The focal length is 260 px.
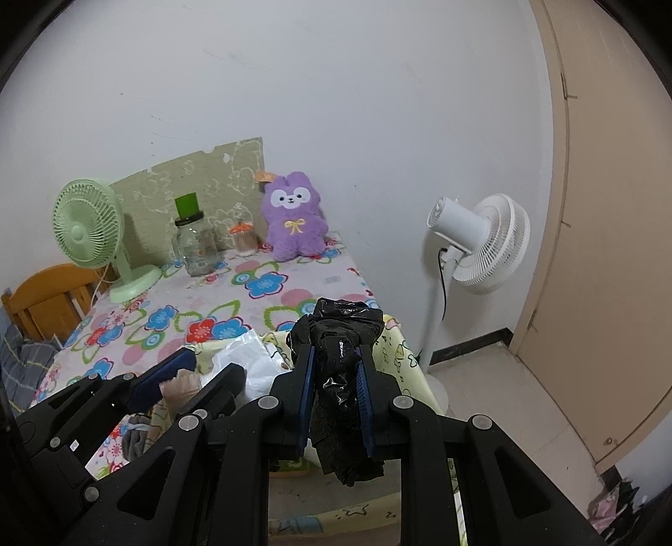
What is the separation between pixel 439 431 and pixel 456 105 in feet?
2.737

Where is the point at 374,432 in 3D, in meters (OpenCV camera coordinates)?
(0.012, 0.044, 0.069)

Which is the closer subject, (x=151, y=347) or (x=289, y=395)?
(x=289, y=395)

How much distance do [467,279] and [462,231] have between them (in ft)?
0.409

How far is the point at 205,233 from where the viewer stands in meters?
0.520

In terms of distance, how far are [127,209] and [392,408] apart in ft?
2.650

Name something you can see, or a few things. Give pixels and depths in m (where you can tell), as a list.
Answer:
- white floor fan [479,240]: 0.577 m
- basket [395,349]: 0.193 m
- crumpled black plastic bag [340,324]: 0.138 m
- door [609,210]

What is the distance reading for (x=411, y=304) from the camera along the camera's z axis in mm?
896

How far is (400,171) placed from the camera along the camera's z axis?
25.68 inches

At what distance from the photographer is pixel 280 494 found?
0.163 m

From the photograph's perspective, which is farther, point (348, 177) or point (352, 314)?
point (348, 177)

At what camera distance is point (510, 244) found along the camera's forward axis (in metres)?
0.484

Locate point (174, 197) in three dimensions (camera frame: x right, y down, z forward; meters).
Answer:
(-0.424, -0.243, 0.566)

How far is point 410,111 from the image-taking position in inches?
22.19

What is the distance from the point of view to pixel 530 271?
0.923 meters

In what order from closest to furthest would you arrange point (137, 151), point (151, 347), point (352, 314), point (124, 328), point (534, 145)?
point (352, 314), point (151, 347), point (124, 328), point (137, 151), point (534, 145)

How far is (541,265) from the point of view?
846 mm

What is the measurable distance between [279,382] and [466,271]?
0.643 metres
